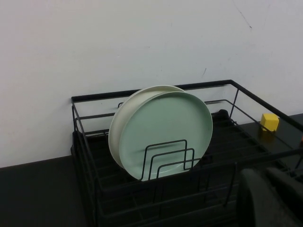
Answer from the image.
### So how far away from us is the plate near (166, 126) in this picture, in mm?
About 565 millimetres.

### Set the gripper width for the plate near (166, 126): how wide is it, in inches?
About 8 inches.

